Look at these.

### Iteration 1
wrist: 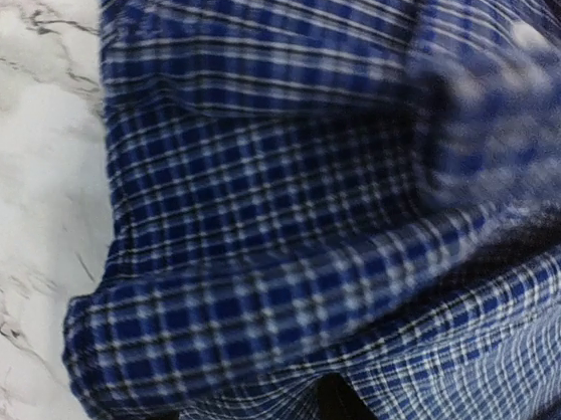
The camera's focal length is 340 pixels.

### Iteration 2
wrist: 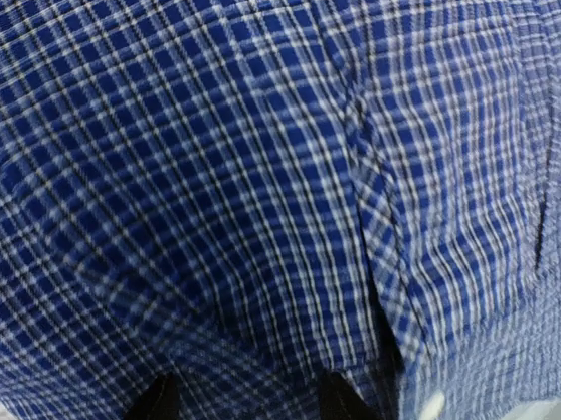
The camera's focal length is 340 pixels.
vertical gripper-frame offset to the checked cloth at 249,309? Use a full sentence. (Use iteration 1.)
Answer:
To bring the jaws onto the checked cloth at 249,309 vertically in the wrist view, the gripper should travel 42 mm up.
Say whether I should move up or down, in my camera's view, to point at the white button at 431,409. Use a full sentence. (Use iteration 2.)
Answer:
To be aimed dead at the white button at 431,409, I should move in my camera view down.
